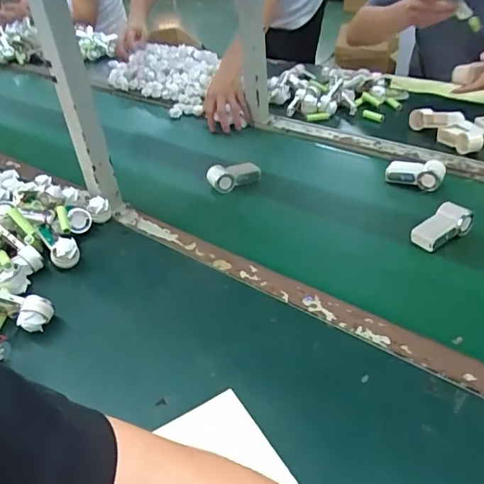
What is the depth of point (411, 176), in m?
0.83
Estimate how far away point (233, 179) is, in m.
0.89
